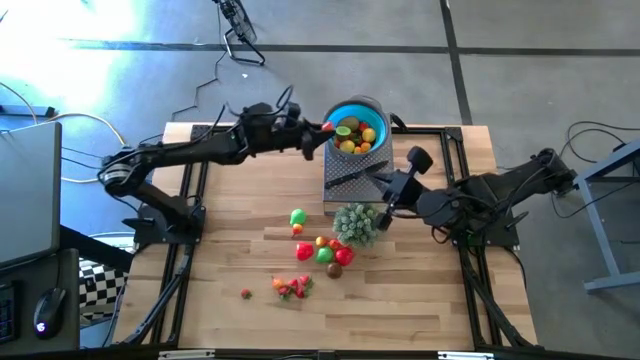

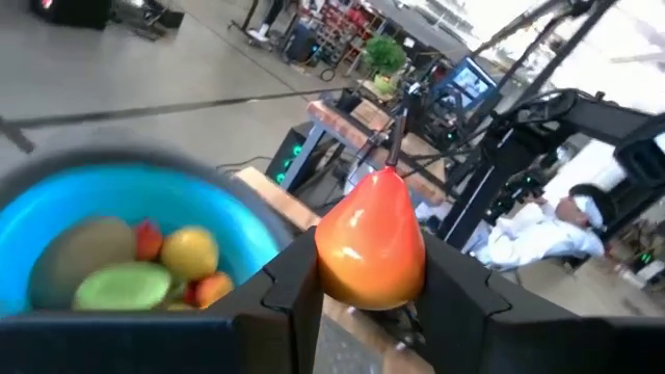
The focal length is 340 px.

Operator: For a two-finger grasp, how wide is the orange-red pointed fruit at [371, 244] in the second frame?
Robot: 0.026 m
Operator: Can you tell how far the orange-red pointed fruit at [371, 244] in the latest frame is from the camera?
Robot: 0.079 m
